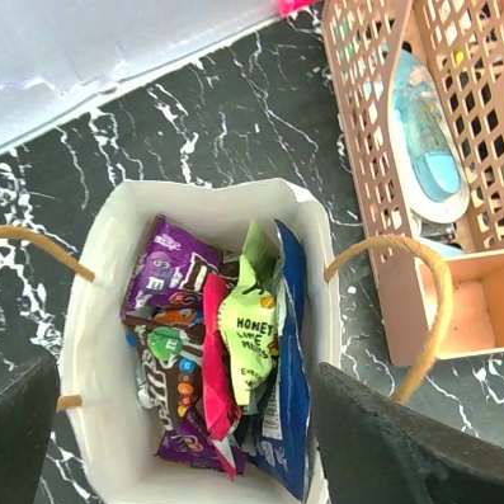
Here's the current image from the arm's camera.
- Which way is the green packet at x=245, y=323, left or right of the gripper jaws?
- Easy: right.
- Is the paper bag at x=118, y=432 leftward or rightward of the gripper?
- Left, I think.
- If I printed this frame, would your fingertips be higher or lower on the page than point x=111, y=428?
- The fingertips are higher in the frame.
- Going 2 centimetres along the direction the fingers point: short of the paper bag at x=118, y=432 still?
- yes
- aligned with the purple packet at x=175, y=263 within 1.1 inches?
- no
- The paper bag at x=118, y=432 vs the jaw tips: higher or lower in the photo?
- In the photo, the paper bag at x=118, y=432 appears lower than the jaw tips.
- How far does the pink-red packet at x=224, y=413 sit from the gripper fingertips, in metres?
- Distance is 0.10 metres.
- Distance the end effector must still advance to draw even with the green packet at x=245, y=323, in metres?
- 0.08 metres or so.
